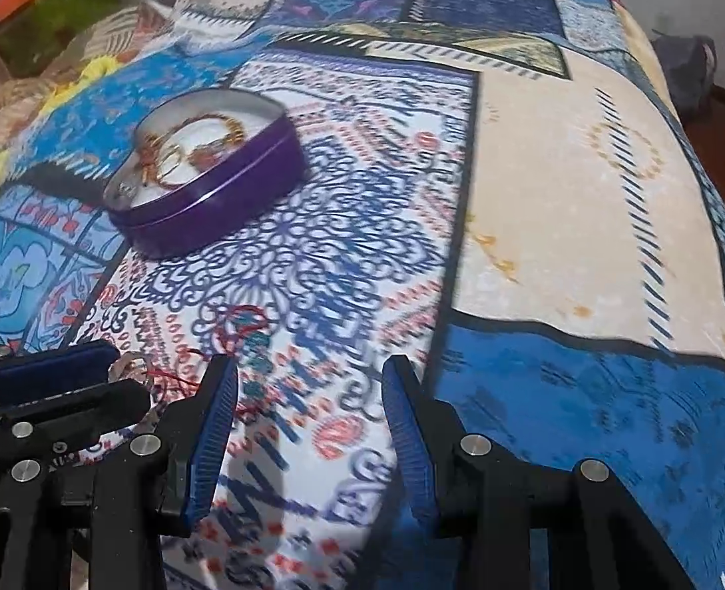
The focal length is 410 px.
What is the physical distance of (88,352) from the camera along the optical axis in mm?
129

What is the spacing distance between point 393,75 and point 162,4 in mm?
940

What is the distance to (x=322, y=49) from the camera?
272mm

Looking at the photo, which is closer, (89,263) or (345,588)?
(345,588)

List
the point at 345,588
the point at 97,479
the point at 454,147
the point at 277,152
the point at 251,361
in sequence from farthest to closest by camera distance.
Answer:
1. the point at 454,147
2. the point at 277,152
3. the point at 251,361
4. the point at 345,588
5. the point at 97,479

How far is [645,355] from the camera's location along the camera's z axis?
5.60 inches

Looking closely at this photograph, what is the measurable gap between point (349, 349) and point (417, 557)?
78mm

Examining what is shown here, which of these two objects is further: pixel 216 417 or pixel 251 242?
pixel 251 242

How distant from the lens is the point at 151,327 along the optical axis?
6.27 inches

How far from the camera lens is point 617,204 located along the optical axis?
0.633 feet

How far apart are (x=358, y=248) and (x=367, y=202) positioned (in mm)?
30

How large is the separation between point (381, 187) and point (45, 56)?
1.74 m

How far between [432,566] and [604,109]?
29.6 centimetres

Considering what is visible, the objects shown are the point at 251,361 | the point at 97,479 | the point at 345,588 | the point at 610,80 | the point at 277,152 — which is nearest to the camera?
the point at 97,479

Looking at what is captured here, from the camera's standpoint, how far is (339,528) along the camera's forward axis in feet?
0.35

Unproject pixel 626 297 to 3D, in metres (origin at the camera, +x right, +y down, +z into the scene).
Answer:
(0.122, 0.003, 0.161)

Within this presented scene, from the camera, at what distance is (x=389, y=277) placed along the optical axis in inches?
6.62

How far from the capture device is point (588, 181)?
202 mm

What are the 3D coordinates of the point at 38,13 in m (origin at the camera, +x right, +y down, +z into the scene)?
(-1.150, -1.029, 0.873)

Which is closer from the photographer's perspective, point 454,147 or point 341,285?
point 341,285

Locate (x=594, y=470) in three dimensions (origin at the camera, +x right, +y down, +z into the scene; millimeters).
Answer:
(50, 37, 71)

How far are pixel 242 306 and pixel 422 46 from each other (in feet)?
0.80

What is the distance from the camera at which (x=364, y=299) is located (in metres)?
0.16
